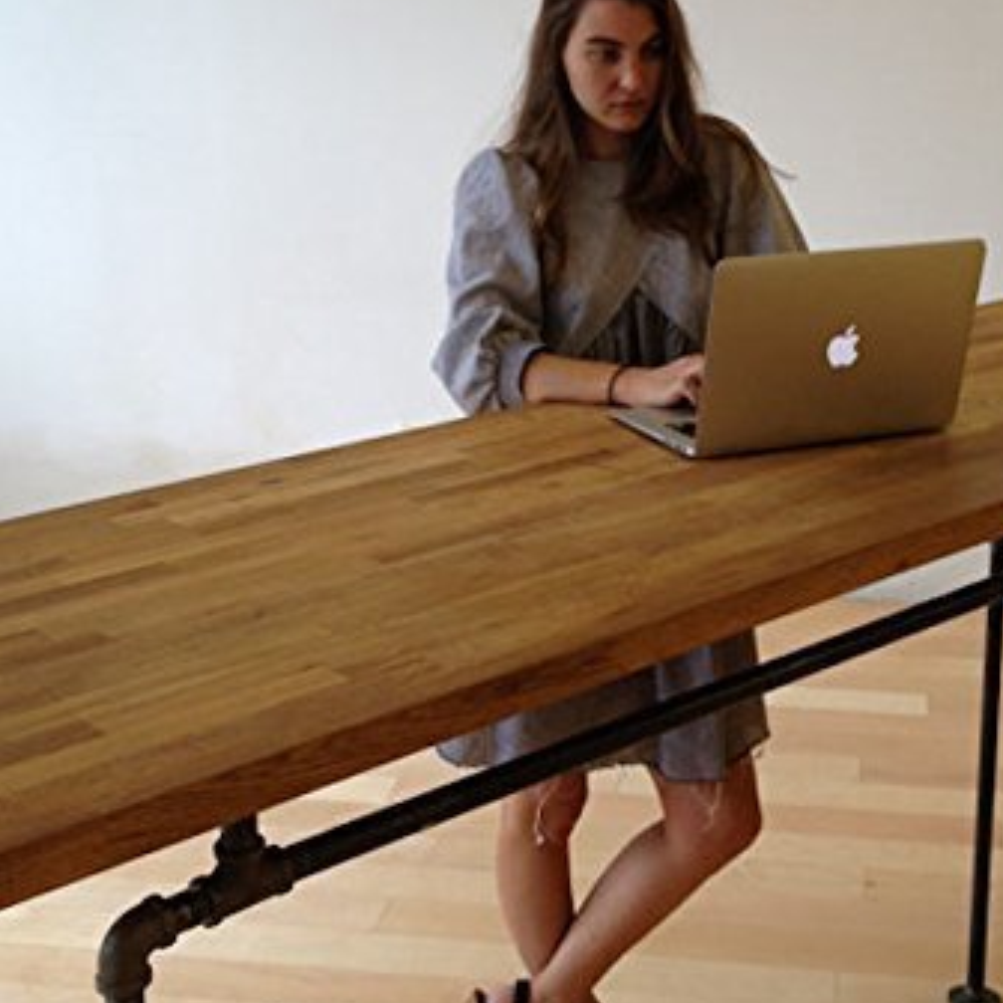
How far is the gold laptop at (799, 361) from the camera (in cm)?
187.8
